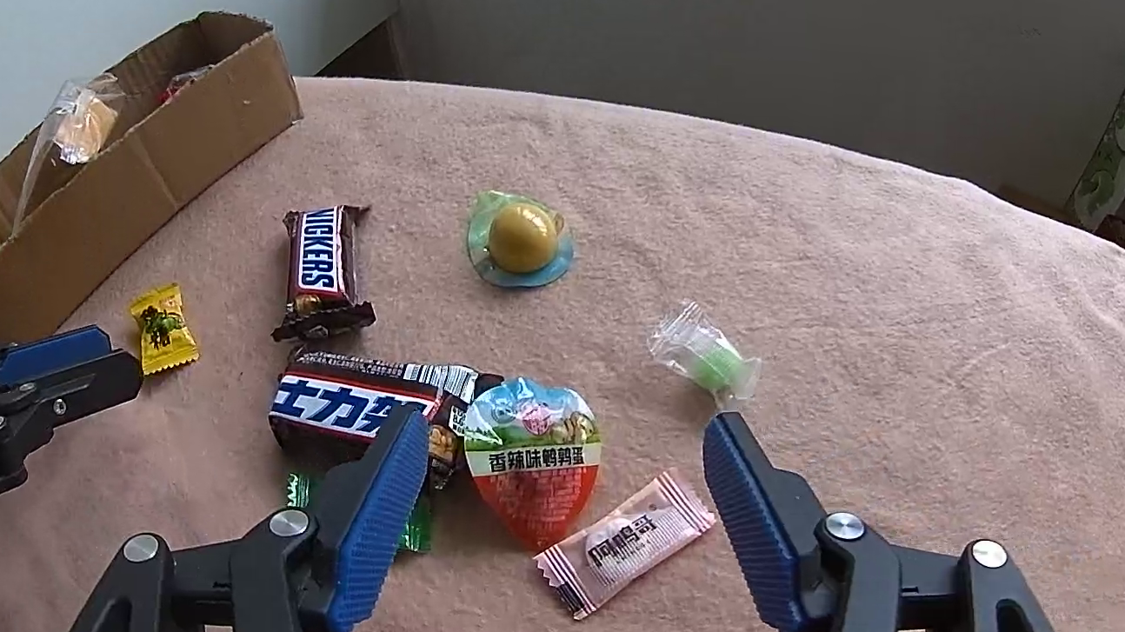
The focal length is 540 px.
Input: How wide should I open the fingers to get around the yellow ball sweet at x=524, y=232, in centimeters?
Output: About 2.6 cm
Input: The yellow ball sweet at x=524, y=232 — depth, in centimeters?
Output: About 19.5 cm
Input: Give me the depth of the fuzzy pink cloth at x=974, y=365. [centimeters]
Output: About 16.1 cm
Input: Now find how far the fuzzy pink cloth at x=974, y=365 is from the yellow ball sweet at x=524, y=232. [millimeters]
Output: About 185 mm
